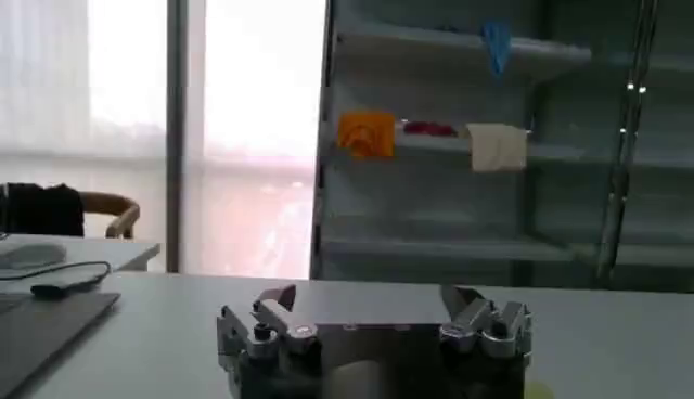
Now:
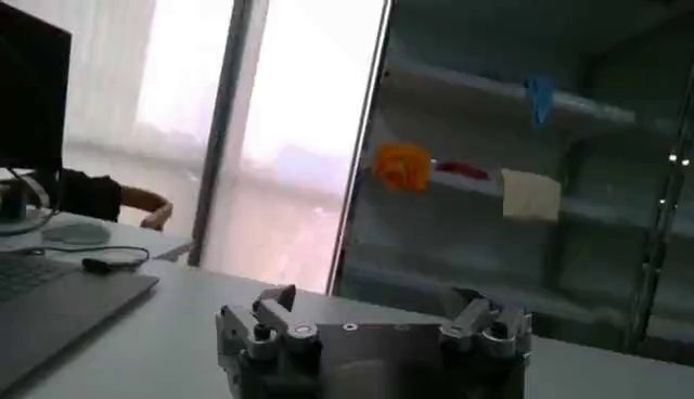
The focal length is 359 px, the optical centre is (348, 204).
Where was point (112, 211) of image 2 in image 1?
[75, 222]
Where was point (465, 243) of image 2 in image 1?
[441, 201]
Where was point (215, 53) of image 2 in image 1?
[155, 38]
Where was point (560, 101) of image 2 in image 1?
[517, 46]
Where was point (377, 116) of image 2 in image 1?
[337, 85]
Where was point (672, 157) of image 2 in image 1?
[630, 86]
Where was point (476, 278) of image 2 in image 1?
[454, 234]
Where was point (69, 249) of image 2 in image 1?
[18, 276]
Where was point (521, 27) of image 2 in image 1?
out of view
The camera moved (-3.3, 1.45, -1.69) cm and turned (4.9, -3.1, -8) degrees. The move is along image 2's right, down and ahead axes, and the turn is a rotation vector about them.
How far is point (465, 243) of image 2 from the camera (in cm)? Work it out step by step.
Same point in image 1: (441, 201)
Lens distortion: small
Corrected for the turn = (441, 201) rotated by (-4.9, 3.1, 8) degrees = (460, 246)
Disparity in x = 460 − 465 = -5 px, too small to triangulate
Estimated depth ≈ 157.0 cm
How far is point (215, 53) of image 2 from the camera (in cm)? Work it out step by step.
Same point in image 1: (155, 38)
Lens distortion: small
Corrected for the turn = (155, 38) rotated by (-4.9, 3.1, 8) degrees = (207, 55)
Disparity in x = 207 − 215 = -8 px, too small to triangulate
Estimated depth ≈ 176.3 cm
